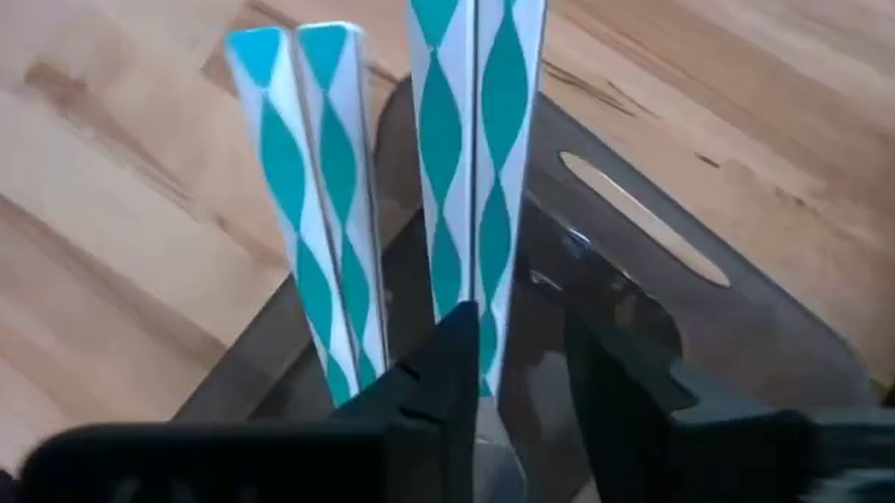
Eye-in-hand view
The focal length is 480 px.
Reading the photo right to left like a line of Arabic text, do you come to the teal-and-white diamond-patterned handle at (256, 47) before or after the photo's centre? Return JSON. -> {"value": "after"}
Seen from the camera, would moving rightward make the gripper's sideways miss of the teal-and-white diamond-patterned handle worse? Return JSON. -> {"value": "yes"}
